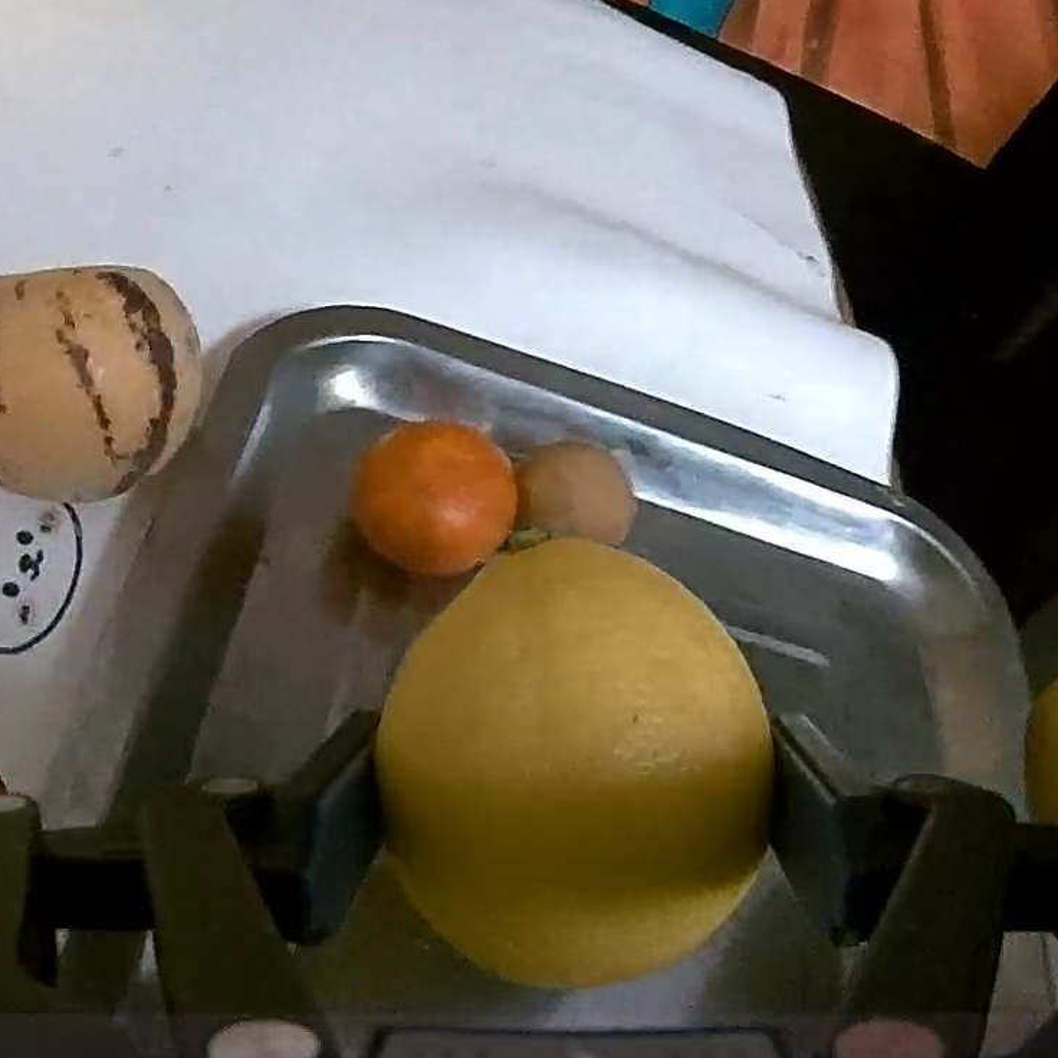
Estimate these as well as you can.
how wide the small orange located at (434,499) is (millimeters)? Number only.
33

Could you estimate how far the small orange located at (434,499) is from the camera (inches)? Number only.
8

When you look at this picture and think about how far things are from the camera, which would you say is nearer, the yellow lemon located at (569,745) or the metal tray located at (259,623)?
yellow lemon

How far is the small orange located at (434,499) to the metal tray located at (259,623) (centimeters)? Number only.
4

